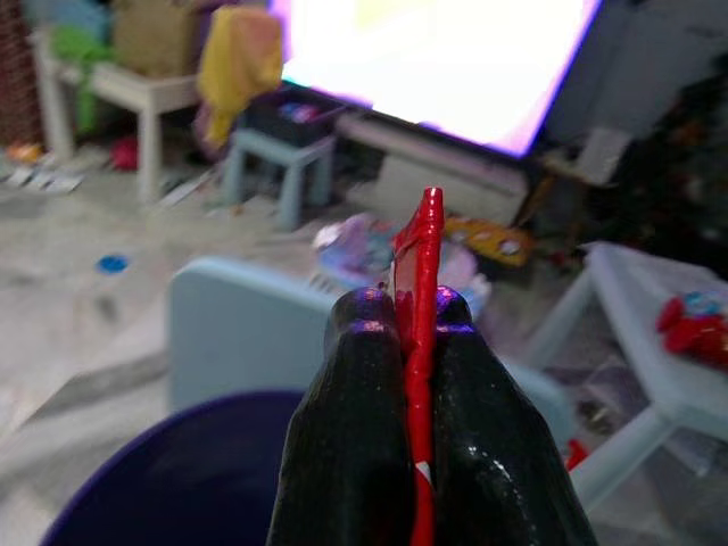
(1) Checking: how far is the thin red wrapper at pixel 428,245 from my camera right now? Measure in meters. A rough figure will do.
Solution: 0.08 meters.
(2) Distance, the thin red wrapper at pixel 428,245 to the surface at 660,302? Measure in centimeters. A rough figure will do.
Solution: 105 centimeters.
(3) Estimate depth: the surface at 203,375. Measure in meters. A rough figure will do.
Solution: 0.45 meters.
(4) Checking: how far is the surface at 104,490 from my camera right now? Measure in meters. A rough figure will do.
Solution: 0.29 meters.
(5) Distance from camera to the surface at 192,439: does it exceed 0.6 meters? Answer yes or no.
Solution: No.
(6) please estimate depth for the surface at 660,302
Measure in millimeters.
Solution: 945 millimeters.
